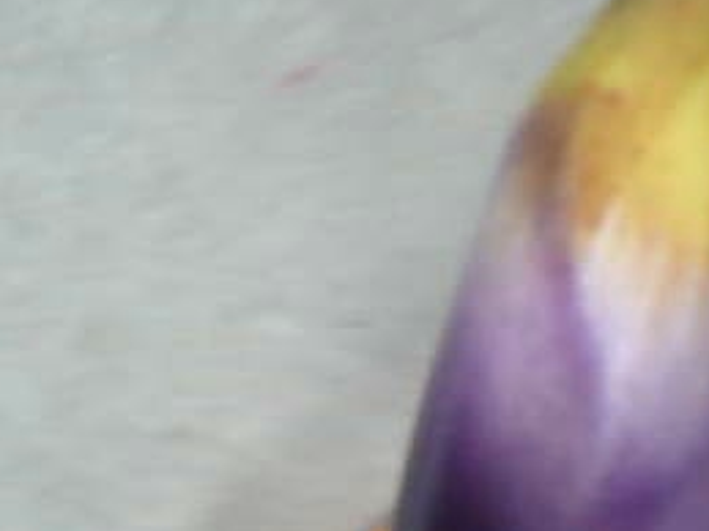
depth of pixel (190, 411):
23.6 centimetres
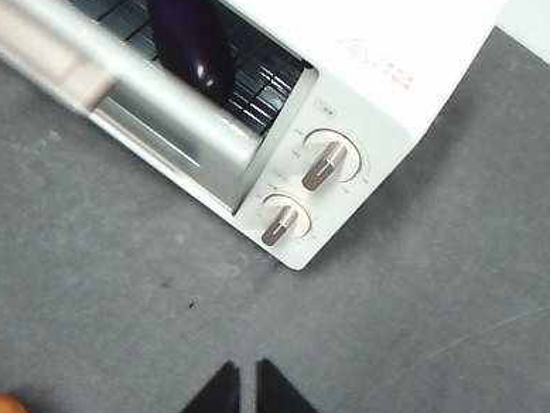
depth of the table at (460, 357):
52.7 centimetres
